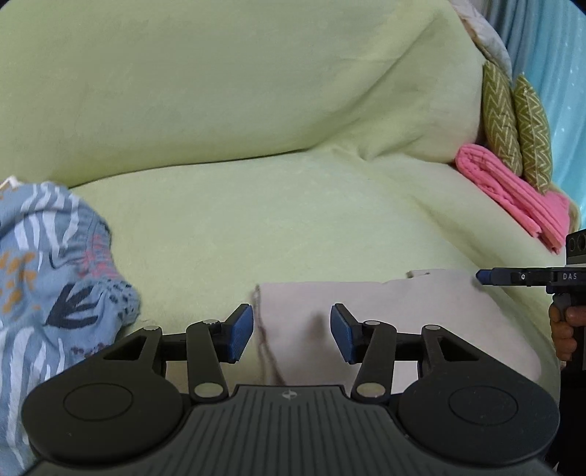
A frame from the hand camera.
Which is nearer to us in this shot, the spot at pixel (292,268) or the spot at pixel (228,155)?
The closer one is the spot at pixel (292,268).
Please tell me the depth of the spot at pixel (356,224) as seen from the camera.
Looks like 31.2 cm.
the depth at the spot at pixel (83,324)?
Maybe 12.1 cm.
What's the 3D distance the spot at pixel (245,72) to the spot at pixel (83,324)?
Approximately 31.6 cm.
